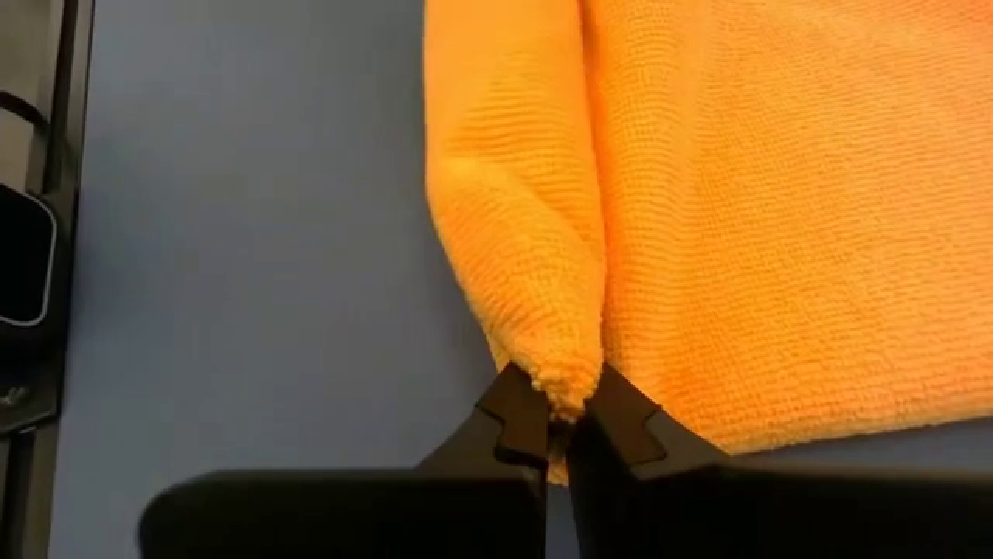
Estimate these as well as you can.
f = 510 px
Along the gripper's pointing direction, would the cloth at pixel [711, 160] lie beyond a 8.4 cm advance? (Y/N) N
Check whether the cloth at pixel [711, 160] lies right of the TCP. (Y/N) Y
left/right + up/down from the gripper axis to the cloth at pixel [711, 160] right: 4.6 cm, then up: 3.9 cm
